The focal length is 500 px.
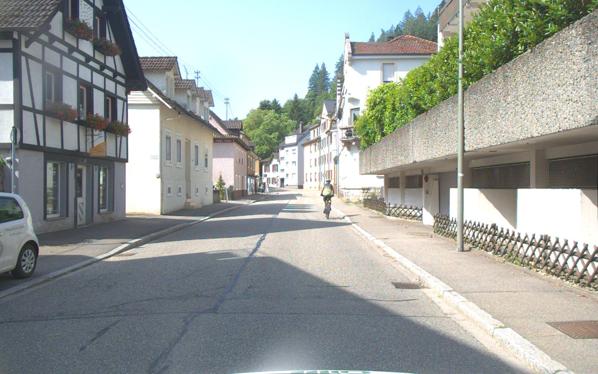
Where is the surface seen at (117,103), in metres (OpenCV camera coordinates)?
(-7.43, -3.06, 20.07)

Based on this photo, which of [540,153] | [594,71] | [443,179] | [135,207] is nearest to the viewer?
[594,71]

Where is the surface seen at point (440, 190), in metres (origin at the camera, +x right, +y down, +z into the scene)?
(5.67, 0.24, 20.87)

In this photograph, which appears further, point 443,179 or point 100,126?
point 443,179

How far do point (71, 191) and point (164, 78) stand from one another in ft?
35.6

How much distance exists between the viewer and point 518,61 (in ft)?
27.4

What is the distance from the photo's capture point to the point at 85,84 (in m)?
17.3

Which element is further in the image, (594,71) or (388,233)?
(388,233)

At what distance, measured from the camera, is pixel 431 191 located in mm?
20945

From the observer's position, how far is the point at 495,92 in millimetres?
9383

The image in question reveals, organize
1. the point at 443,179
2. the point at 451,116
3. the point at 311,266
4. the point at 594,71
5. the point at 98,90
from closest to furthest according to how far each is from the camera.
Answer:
the point at 594,71, the point at 311,266, the point at 451,116, the point at 98,90, the point at 443,179

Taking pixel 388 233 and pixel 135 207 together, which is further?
pixel 135 207

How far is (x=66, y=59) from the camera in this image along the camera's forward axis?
15.9 meters

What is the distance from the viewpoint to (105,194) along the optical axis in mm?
19623

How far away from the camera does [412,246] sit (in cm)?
1210

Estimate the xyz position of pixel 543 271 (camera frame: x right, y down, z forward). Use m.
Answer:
(3.86, 1.35, 8.09)

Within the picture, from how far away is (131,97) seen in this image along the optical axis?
973 inches

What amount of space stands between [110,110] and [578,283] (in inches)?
690

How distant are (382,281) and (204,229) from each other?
38.5 feet

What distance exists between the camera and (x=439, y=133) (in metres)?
13.1

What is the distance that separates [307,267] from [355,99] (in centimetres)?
3088

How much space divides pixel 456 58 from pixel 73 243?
10.7 metres

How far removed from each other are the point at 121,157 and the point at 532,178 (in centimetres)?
1545
